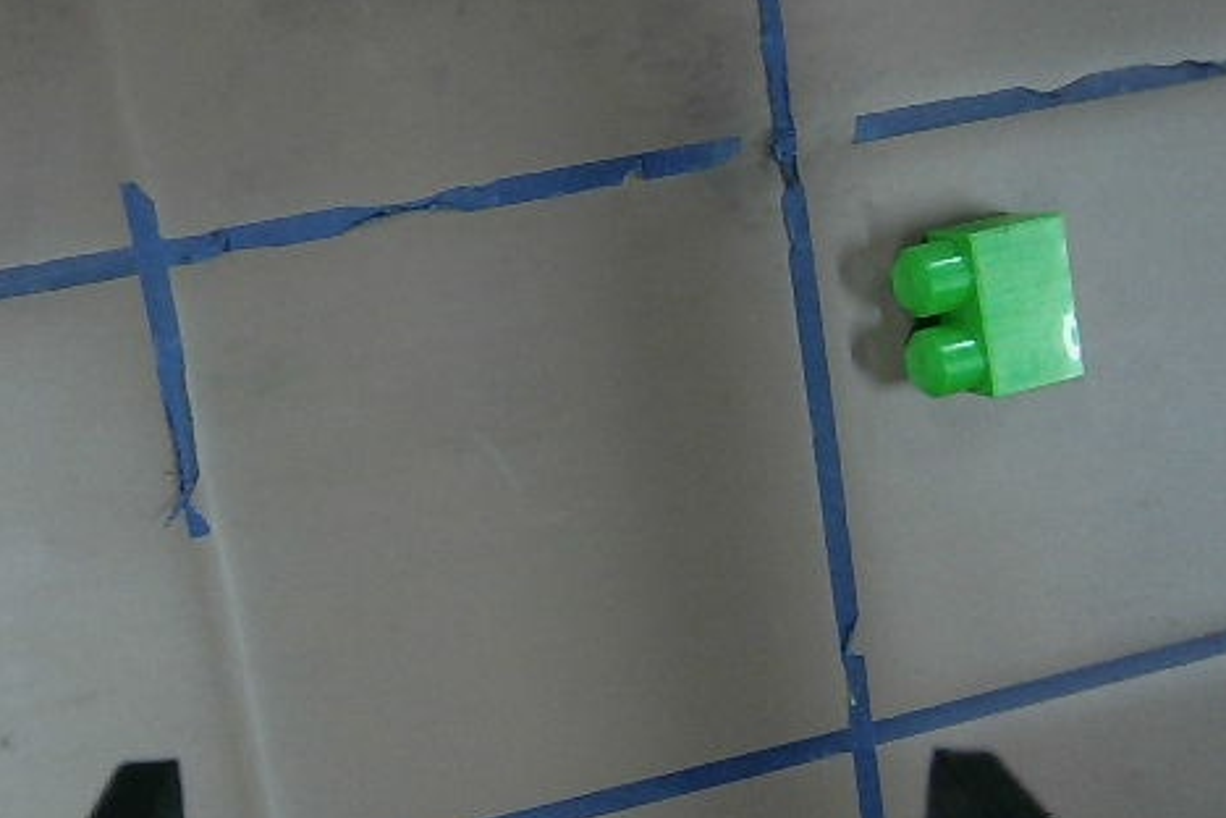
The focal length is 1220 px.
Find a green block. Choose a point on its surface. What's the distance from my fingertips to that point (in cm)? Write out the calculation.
Where the fingertips would meet: at (548, 782), depth: about 16.0 cm
Green block: at (986, 284), depth: about 44.4 cm
Ahead = object depth - fingertip depth = 44.4 - 16.0 = 28.4 cm
Right of the fingertips: about 18.1 cm
Down from the fingertips: about -7.9 cm
Straight-line distance = sqrt(ahead^2 + right^2 + down^2) = sqrt(28.4^2 + 18.1^2 + (-7.9)^2) = 34.6 cm
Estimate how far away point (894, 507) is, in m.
0.487
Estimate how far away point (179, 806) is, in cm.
14.4
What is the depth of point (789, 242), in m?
0.467
